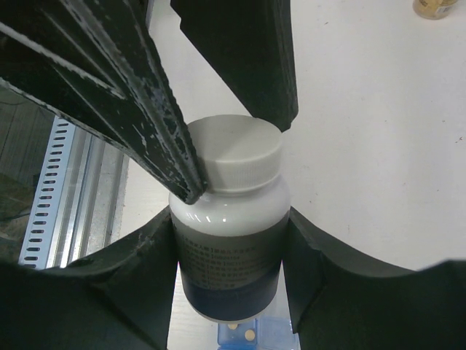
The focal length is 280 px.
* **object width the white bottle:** 4.5 cm
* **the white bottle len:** 9.1 cm
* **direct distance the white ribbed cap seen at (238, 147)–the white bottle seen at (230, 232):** 3.0 cm
